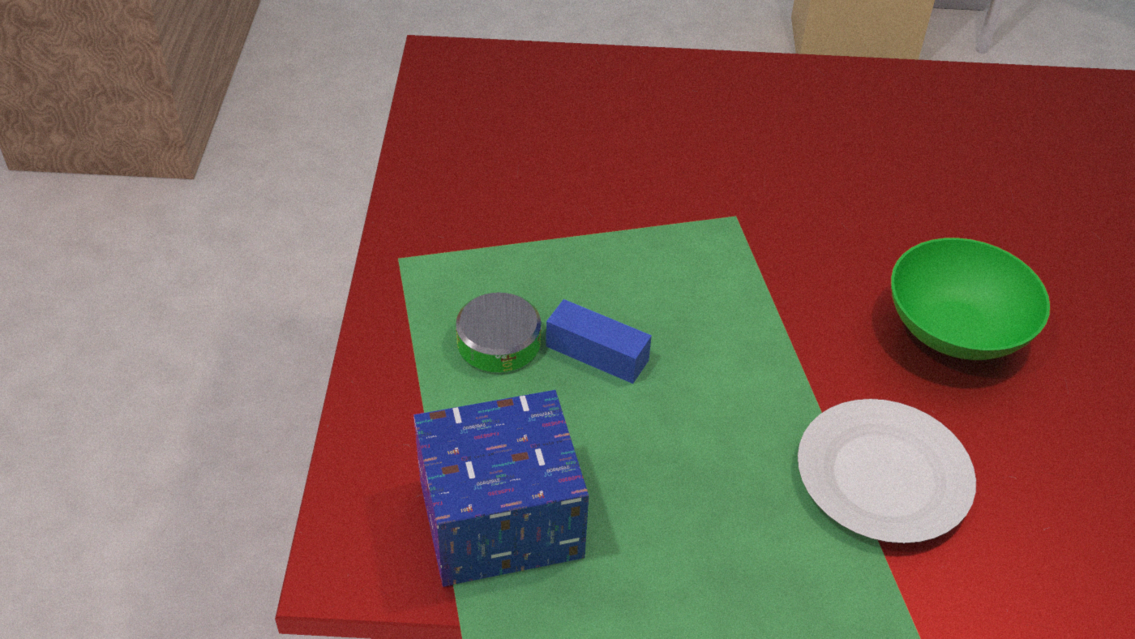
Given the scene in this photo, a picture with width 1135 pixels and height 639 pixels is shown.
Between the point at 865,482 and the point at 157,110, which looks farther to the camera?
the point at 157,110

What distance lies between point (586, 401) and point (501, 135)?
420 millimetres

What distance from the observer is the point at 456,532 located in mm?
1046

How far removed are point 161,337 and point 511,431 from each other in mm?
1355

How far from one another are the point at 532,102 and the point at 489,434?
23.51 inches

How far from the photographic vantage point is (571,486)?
3.478ft

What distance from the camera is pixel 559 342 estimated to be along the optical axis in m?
1.278

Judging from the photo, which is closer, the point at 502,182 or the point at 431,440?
the point at 431,440

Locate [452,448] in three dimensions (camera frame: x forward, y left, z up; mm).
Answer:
(1084, 97, -109)

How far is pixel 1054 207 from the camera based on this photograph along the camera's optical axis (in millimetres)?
1460

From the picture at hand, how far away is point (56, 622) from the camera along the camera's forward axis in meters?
1.885

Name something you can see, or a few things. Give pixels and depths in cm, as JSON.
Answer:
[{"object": "box", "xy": [501, 486], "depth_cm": 105.8}, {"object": "plate", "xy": [887, 470], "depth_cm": 119.4}]

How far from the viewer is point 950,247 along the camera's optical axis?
53.09 inches

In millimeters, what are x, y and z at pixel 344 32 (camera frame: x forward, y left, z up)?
(2919, 511, 658)

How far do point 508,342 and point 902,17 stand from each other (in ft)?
5.996

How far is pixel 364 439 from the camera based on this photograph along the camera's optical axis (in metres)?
1.209

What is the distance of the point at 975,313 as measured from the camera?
133.7 cm

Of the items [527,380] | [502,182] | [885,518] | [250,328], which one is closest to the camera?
[885,518]
